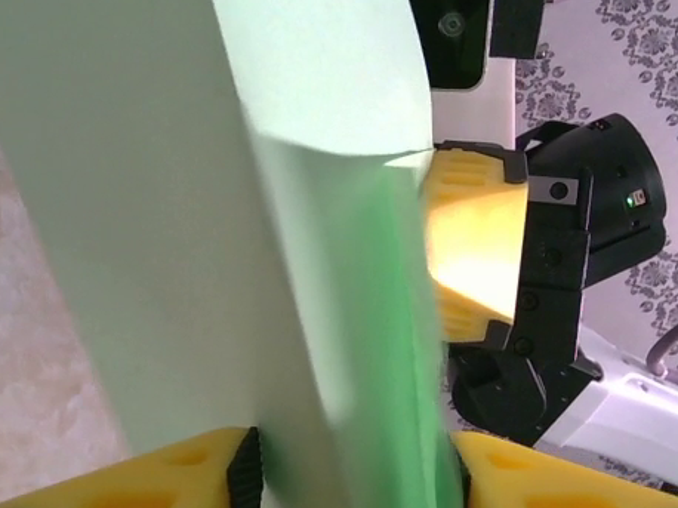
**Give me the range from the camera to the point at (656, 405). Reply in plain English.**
The estimated depth of the point at (656, 405) from the camera is 310 millimetres.

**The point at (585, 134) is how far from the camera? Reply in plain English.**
The camera is separated from the point at (585, 134) by 260 millimetres.

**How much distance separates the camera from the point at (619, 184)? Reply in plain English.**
The estimated depth of the point at (619, 184) from the camera is 248 millimetres.

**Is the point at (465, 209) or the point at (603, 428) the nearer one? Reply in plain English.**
Measured from the camera, the closer of the point at (465, 209) and the point at (603, 428) is the point at (465, 209).

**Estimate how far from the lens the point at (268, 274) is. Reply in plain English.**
In camera coordinates, the point at (268, 274) has a depth of 81 millimetres.

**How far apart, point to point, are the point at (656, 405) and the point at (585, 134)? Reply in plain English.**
The point at (656, 405) and the point at (585, 134) sit about 156 millimetres from each other.

